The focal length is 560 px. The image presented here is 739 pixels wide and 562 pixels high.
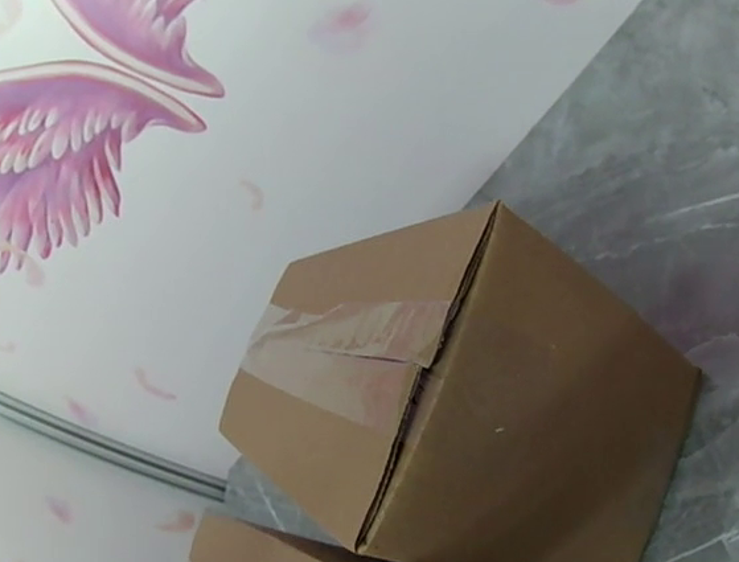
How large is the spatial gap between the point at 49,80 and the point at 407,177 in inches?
14.96

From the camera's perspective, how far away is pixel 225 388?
74.3 cm

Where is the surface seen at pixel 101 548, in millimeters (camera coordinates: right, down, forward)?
(-410, 405, 707)

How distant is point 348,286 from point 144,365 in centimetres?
55.1

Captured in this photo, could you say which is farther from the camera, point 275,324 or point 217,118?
point 217,118

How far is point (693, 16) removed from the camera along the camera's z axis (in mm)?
351

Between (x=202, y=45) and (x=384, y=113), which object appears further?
(x=384, y=113)

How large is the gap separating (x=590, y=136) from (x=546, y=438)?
31.6cm

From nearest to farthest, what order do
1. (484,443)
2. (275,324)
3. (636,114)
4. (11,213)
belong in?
(484,443)
(275,324)
(636,114)
(11,213)

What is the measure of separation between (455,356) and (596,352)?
2.79 inches

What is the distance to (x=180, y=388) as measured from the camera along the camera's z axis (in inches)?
29.25

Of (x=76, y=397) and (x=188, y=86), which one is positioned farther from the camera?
(x=76, y=397)

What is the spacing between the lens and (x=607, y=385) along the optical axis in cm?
21.3

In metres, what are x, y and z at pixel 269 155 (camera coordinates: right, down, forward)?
(-0.097, -0.124, 0.531)

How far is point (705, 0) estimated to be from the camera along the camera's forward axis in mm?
343

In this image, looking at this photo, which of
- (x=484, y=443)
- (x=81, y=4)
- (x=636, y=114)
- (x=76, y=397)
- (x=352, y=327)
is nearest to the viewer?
(x=484, y=443)

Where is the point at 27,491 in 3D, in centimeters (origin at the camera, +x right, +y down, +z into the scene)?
(-53.0, 31.8, 69.5)

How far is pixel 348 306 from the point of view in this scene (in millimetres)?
256

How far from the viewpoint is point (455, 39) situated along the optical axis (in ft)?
1.51

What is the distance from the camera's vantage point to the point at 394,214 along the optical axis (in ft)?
1.89

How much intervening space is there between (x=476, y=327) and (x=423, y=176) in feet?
1.26

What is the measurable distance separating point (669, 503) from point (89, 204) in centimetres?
59.9

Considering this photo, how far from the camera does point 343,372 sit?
0.23 meters
